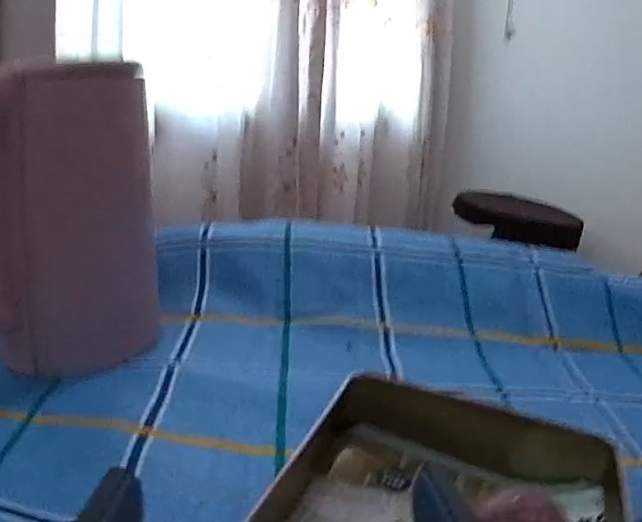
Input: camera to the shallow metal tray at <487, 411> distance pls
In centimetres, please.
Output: The shallow metal tray at <487, 411> sits about 24 cm away.
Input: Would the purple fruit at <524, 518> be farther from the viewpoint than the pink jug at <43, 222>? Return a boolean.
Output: False
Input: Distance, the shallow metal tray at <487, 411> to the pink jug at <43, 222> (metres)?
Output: 0.28 m or so.
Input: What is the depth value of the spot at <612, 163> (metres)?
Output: The depth is 2.19 m.
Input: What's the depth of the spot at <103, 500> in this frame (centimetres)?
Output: About 9 cm.
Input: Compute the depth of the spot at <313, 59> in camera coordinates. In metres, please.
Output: The depth is 1.50 m.
